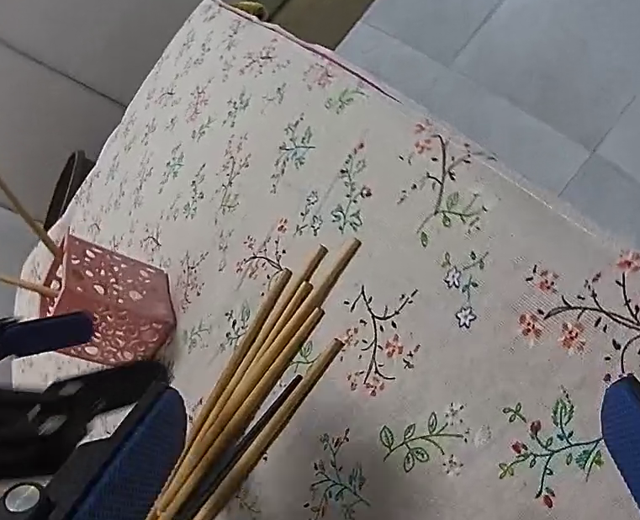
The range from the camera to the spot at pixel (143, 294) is 0.407 meters.
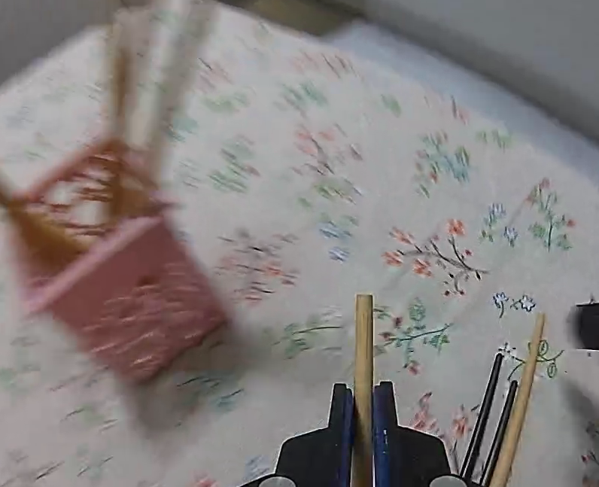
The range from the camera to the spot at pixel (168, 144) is 0.332 meters.
